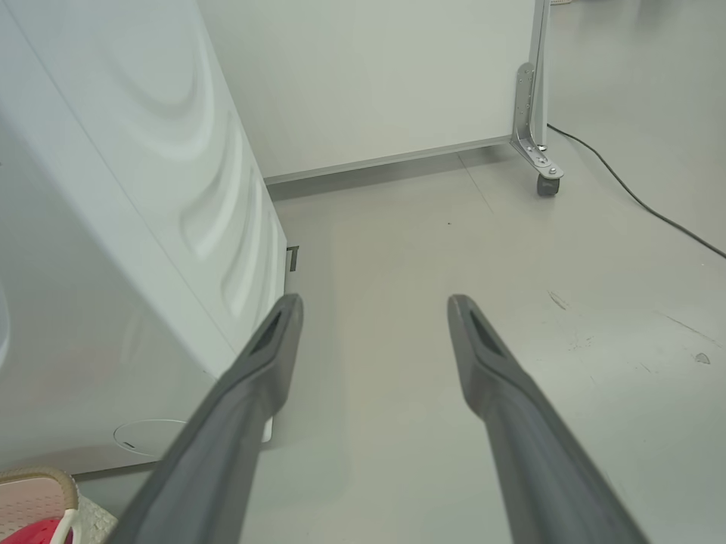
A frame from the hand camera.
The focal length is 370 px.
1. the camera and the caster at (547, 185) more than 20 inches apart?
yes
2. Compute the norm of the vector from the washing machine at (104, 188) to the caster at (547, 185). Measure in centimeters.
Approximately 81 centimeters.
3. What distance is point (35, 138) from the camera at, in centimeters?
I'd estimate 21 centimeters.
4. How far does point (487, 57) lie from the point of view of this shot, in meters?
About 0.81 meters.
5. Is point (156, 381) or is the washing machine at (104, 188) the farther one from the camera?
Point (156, 381) sits farther back.
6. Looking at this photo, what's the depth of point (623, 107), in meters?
Estimated at 1.12 meters.
